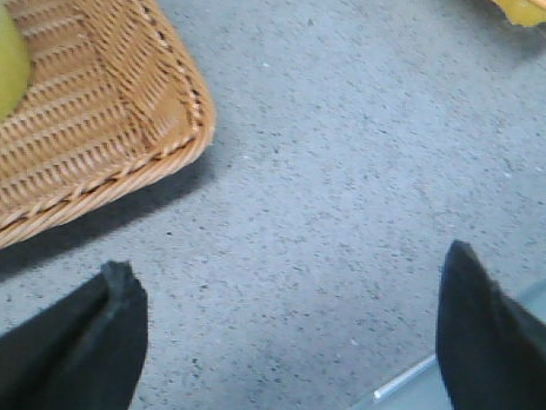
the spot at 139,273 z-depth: 349 millimeters
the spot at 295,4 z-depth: 445 millimeters
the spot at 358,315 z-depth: 339 millimeters
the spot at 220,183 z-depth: 376 millimeters
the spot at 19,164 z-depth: 365 millimeters
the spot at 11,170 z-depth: 363 millimeters
